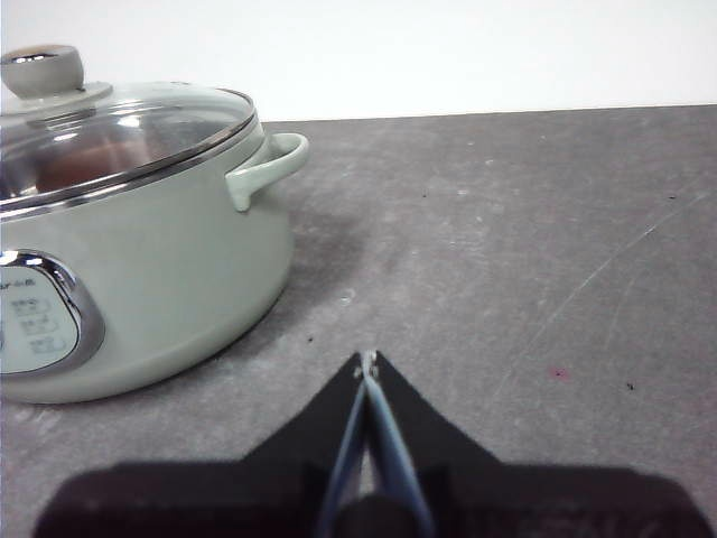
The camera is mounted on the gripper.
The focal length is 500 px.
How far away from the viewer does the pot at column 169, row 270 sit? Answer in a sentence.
The depth is 28.0 centimeters.
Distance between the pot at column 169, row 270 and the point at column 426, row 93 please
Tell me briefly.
Straight line: 57.9 centimeters.
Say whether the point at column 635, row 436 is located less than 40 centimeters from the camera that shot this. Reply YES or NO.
YES
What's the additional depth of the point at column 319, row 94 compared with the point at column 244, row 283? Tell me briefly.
Something like 48.3 centimeters.
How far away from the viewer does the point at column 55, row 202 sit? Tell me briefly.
About 24.3 centimeters from the camera.
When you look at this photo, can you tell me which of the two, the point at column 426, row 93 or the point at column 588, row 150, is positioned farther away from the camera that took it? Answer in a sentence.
My answer is the point at column 426, row 93.
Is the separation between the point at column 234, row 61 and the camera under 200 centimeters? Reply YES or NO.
YES
